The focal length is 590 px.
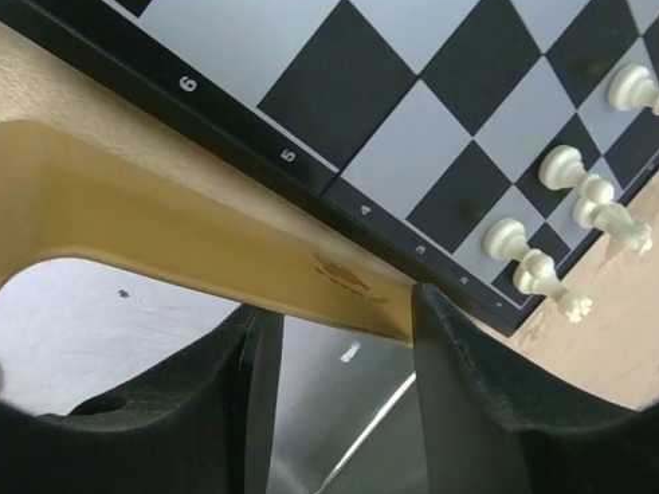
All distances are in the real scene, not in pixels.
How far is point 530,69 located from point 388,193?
0.056 m

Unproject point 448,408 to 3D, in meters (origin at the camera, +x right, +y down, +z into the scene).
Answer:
(0.017, 0.023, 0.085)

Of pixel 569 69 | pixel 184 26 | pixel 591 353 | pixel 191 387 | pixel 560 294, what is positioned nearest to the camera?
pixel 191 387

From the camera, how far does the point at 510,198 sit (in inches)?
7.73

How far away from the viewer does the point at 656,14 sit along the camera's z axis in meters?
0.182

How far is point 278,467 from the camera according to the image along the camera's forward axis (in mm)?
242

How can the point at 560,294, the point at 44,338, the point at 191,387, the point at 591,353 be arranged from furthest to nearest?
the point at 591,353, the point at 560,294, the point at 44,338, the point at 191,387

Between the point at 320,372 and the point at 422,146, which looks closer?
the point at 422,146

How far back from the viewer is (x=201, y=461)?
6.7 cm

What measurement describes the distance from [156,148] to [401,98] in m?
0.063

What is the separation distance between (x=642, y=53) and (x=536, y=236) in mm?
73

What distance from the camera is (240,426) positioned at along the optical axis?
0.086m

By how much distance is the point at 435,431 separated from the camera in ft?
0.313

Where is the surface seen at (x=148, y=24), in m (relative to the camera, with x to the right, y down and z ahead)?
(-0.034, -0.042, 0.110)

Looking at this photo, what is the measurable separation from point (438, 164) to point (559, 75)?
4.8 centimetres

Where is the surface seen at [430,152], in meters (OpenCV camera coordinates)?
(0.029, -0.027, 0.166)

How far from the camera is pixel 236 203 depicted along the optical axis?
16.1 cm

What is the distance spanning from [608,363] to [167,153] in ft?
1.127

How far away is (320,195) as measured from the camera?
6.08 inches

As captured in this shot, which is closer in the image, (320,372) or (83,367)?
(83,367)

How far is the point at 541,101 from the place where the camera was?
0.581ft

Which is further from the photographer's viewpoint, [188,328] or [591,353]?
[591,353]

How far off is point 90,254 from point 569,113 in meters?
0.157
